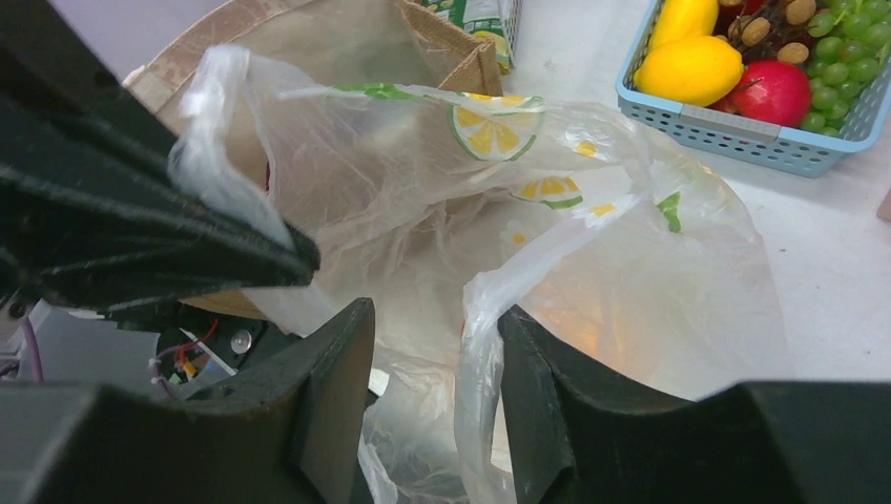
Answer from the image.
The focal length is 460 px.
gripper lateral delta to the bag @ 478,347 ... Right 14mm
